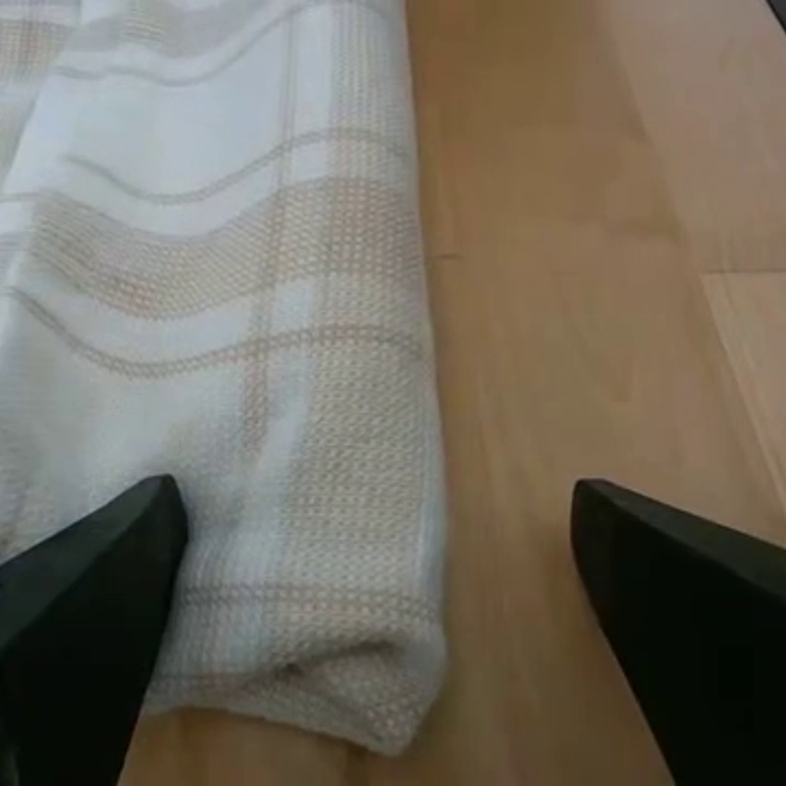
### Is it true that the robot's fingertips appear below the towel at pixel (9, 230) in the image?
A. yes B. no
A. yes

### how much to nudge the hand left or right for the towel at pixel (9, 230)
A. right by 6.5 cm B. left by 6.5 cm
B. left by 6.5 cm

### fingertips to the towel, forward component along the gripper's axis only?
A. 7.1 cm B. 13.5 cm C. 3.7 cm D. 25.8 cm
C. 3.7 cm

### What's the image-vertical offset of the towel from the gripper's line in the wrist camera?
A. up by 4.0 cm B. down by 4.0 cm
A. up by 4.0 cm

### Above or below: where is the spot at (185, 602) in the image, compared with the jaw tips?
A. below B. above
A. below

